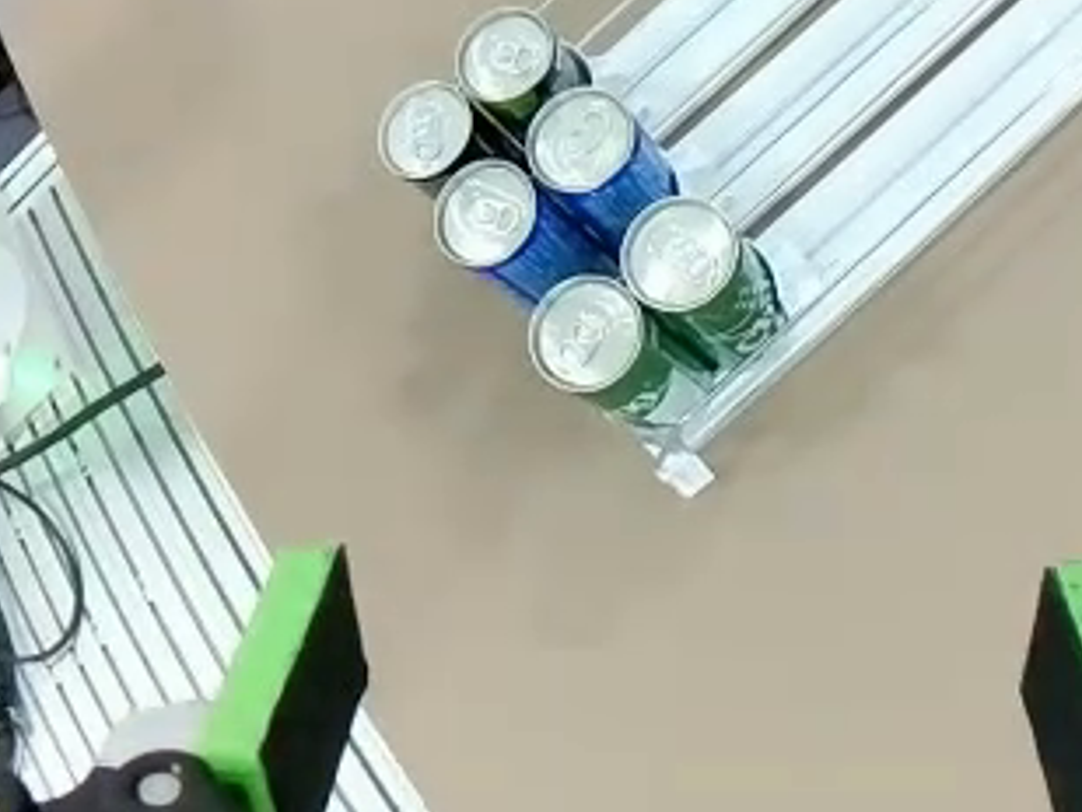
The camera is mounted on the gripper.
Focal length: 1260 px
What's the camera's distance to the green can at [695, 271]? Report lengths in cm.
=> Around 53.5 cm
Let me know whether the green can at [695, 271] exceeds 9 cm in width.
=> No
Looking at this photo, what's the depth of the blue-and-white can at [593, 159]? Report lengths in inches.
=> Around 22.2 in
